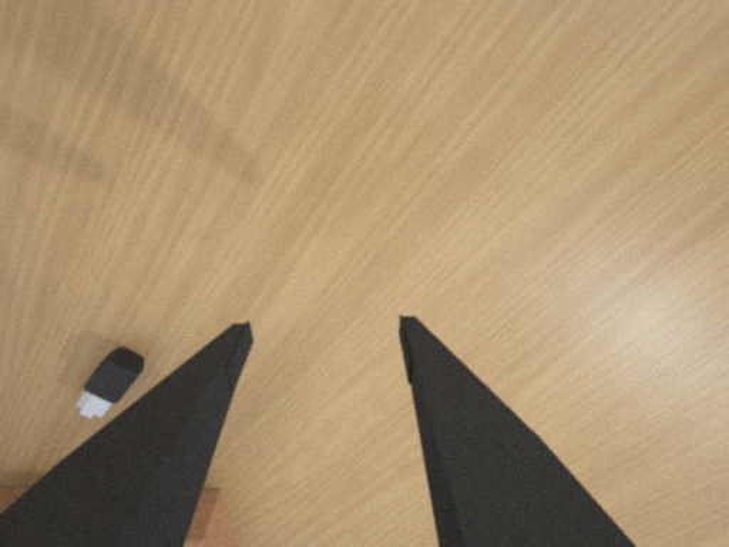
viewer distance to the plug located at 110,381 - 14.8 centimeters
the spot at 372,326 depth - 15.0 centimeters
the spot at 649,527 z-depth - 22.0 centimeters
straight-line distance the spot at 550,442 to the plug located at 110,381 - 20.4 centimeters
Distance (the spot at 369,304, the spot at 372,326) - 1.1 centimeters
